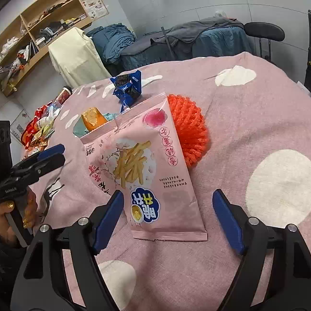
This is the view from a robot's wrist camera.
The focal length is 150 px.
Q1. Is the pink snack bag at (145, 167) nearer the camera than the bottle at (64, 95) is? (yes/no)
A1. yes

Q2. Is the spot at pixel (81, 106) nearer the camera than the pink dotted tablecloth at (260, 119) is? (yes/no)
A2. no

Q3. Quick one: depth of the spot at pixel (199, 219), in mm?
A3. About 106 mm from the camera.

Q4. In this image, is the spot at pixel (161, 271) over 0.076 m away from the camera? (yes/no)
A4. yes

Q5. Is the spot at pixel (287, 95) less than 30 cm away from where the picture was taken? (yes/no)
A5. yes

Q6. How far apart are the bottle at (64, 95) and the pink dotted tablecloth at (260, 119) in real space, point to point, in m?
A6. Around 1.045 m.

